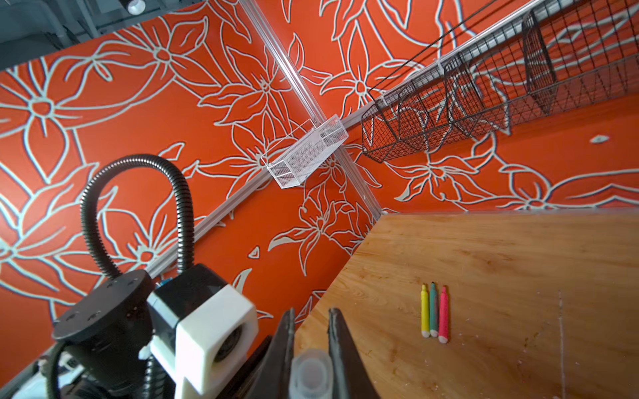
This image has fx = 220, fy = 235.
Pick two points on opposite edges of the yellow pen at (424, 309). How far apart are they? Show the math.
Real size ≈ 11.3 cm
Edge pixels: (423, 284), (426, 337)
Size in pixels = √((426 − 423)² + (337 − 284)²) = 53 px
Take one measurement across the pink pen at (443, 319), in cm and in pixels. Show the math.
Real size ≈ 11.5 cm
Edge pixels: (443, 286), (443, 343)
Size in pixels = 343 − 286 = 57 px
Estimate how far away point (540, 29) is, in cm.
37.5
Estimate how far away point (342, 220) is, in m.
0.901
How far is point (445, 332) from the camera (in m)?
0.435
